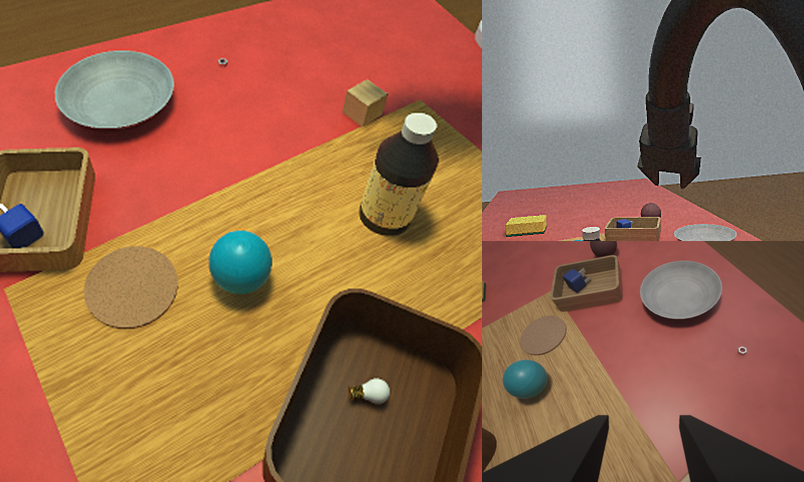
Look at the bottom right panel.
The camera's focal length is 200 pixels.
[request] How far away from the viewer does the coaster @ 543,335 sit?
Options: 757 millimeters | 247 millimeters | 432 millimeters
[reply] 432 millimeters
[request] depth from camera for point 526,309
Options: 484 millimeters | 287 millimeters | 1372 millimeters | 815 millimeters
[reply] 484 millimeters
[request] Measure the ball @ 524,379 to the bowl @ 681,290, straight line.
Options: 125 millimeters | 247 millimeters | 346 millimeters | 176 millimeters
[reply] 346 millimeters
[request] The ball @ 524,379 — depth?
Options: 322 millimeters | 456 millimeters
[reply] 322 millimeters
